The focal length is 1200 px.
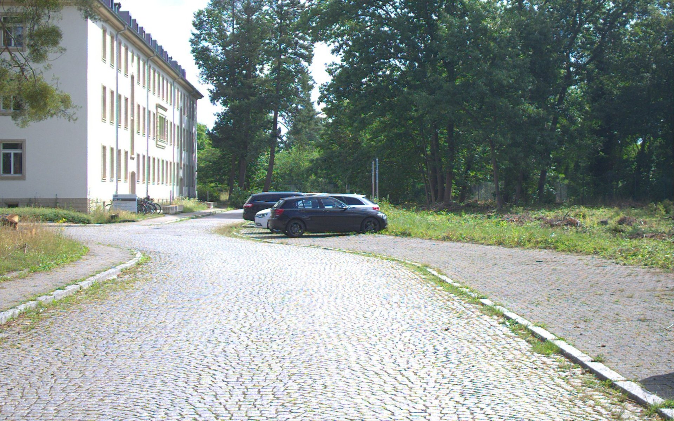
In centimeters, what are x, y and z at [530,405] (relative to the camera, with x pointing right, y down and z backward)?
(150, 151, -922)

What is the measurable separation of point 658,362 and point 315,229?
3117 centimetres

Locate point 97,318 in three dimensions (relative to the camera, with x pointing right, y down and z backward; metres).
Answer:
(-2.95, 1.38, -14.99)

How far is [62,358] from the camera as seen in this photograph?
1123cm

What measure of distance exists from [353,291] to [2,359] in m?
8.42

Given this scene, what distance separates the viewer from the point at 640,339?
13.2 meters

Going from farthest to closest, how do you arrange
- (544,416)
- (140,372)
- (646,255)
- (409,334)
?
(646,255) → (409,334) → (140,372) → (544,416)

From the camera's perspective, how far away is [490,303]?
1739 centimetres

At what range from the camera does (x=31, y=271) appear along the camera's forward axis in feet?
69.4

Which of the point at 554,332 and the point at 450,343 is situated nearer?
the point at 450,343

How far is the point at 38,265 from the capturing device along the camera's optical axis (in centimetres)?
2204

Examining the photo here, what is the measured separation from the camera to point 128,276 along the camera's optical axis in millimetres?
22710

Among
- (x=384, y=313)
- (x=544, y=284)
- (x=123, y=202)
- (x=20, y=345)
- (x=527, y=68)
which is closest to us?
(x=20, y=345)

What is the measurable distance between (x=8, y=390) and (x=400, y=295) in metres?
9.77

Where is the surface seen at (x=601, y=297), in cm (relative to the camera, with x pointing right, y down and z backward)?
(404, 137, -1823)

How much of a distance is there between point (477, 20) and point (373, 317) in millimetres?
65575

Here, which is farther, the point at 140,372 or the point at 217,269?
the point at 217,269

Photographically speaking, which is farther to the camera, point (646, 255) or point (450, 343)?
point (646, 255)

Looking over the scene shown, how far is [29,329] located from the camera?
1408cm

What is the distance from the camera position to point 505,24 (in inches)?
3063

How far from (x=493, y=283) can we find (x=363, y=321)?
718 centimetres

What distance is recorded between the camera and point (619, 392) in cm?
985

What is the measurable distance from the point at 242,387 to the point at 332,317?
5508 millimetres
